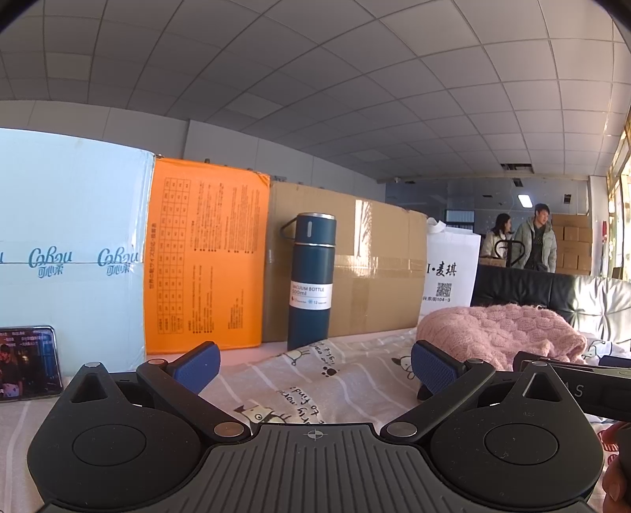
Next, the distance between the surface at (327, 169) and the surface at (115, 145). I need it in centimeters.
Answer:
518.3cm
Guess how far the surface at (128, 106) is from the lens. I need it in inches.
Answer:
108.6in
